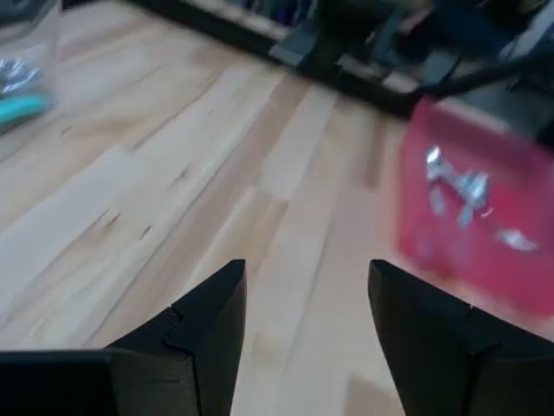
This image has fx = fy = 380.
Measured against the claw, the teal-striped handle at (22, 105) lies left.
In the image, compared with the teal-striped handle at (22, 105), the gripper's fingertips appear lower.
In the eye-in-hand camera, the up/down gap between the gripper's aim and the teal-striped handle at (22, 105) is 3.1 centimeters up.
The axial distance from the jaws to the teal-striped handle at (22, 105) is 24.8 centimeters.
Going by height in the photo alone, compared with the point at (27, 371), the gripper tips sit higher.
